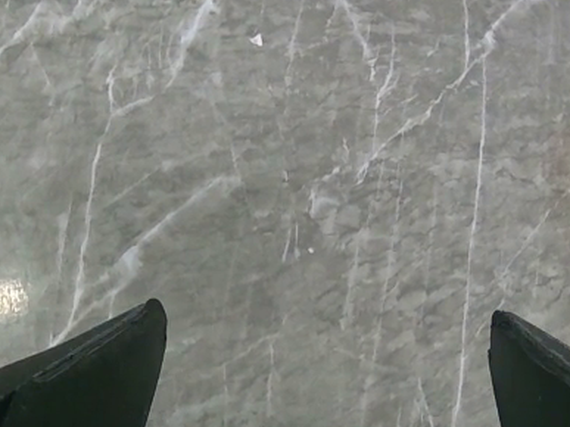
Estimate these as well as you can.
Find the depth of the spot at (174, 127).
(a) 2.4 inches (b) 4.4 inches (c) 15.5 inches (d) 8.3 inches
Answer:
(c) 15.5 inches
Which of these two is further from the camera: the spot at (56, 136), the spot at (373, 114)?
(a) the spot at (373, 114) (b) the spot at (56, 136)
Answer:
(a) the spot at (373, 114)
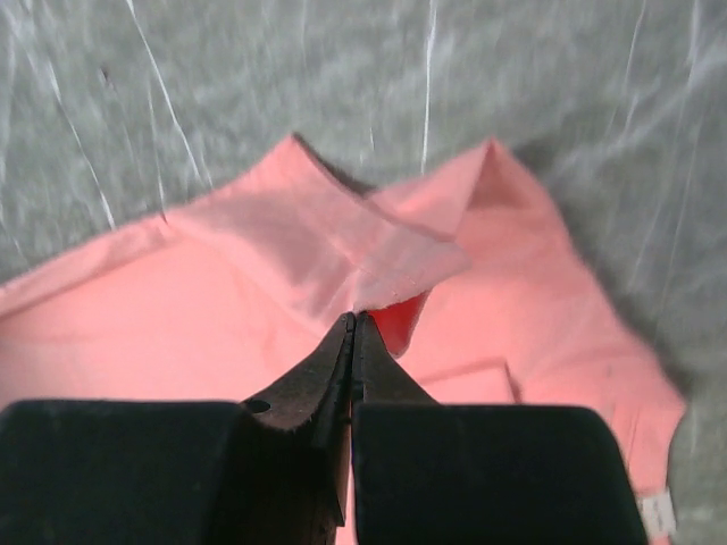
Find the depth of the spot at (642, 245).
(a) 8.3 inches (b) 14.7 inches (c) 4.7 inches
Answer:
(a) 8.3 inches
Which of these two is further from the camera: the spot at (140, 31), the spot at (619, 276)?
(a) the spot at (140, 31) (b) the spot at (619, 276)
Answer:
(a) the spot at (140, 31)
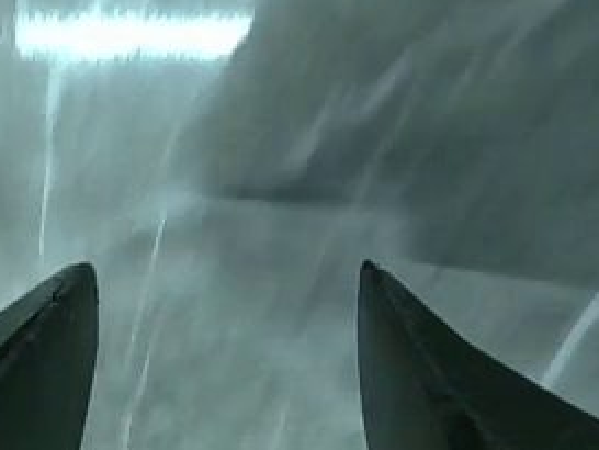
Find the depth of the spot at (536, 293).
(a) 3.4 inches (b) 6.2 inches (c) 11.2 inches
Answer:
(b) 6.2 inches
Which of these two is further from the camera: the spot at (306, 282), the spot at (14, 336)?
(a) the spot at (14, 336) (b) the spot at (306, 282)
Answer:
(b) the spot at (306, 282)
